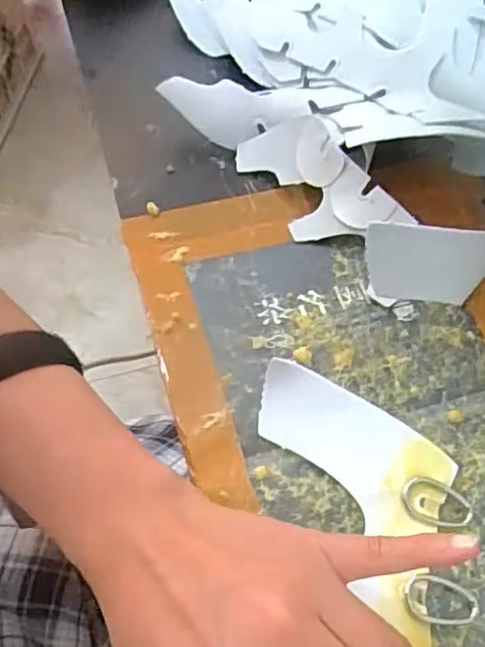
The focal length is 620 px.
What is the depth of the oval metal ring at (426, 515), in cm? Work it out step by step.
Edges: (401, 490), (472, 522)
Real size ≈ 3.6 cm
Size in pixels = √((472 - 401)² + (522 - 490)²) = 78 px
Depth = focal length · real size / size in pixels = 620 · 3.6 / 78 = 28.6 cm
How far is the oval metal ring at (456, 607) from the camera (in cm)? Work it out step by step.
Edges: (403, 589), (479, 614)
Real size ≈ 3.5 cm
Size in pixels = √((479 - 403)² + (614 - 589)²) = 80 px
Depth = focal length · real size / size in pixels = 620 · 3.5 / 80 = 27.1 cm
